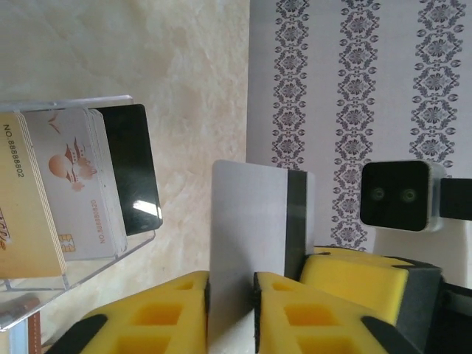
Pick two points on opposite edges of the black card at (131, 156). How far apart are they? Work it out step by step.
Actual span ≈ 8.3 cm
Opposite edges: (120, 106), (149, 230)
Span in pixels = √((149 - 120)² + (230 - 106)²) = 127 px
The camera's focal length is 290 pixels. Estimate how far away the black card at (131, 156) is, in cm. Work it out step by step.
Depth = focal length · actual span / span in pixels = 290 · 8.3 / 127 = 19.0 cm
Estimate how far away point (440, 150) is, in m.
0.523
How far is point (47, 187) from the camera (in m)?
0.156
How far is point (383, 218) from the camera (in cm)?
17.4
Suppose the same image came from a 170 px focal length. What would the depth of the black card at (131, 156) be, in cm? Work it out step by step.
Depth = focal length · actual span / span in pixels = 170 · 8.3 / 127 = 11.1 cm
